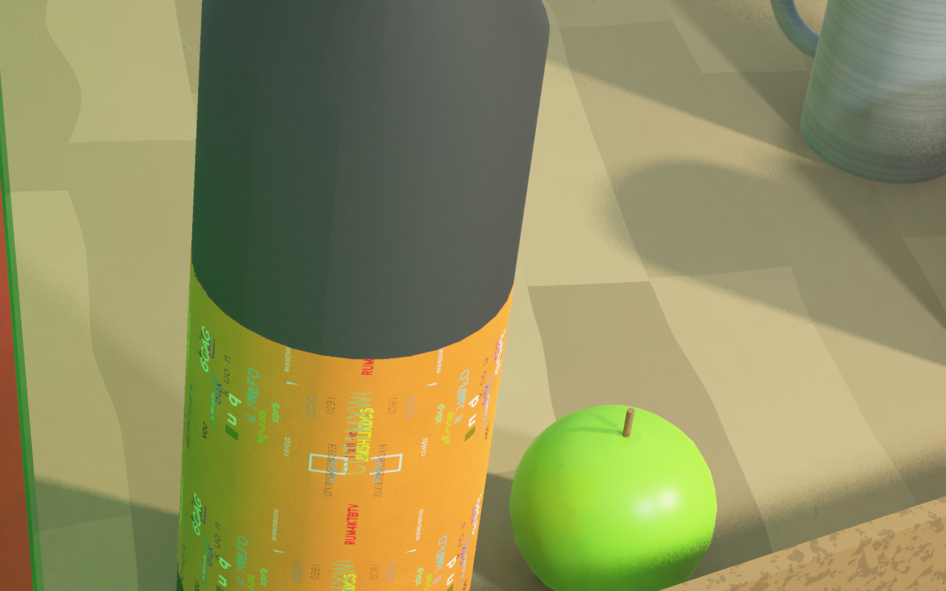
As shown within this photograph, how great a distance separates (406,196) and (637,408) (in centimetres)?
20.3

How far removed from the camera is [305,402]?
0.648 metres

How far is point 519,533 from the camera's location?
77.8cm

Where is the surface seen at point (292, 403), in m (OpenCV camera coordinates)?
(-0.047, 0.028, 0.649)

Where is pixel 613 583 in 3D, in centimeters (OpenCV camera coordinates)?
(4.3, 8.9, 76.4)

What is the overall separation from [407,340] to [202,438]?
3.07 inches

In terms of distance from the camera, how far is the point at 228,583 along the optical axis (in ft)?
2.295

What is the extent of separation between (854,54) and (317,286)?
0.414m

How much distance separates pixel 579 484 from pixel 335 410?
13.5cm

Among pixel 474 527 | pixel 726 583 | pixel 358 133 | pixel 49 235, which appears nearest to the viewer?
pixel 358 133

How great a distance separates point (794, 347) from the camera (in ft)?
2.996

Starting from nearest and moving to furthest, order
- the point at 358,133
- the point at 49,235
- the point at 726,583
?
the point at 358,133
the point at 726,583
the point at 49,235

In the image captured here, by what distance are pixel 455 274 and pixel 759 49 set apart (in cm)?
47.6

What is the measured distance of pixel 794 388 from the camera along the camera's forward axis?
0.894 m

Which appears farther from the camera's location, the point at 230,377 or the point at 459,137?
the point at 230,377

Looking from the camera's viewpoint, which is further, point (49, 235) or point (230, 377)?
point (49, 235)

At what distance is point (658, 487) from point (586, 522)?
0.081 feet

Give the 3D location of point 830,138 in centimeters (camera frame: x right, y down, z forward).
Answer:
(14.5, -6.4, 100.6)

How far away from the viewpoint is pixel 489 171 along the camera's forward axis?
2.024 ft

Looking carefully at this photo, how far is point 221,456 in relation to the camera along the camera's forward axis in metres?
0.675

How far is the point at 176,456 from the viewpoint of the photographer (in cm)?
83.1

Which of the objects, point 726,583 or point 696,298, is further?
point 696,298

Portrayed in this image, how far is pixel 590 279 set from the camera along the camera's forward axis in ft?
3.061
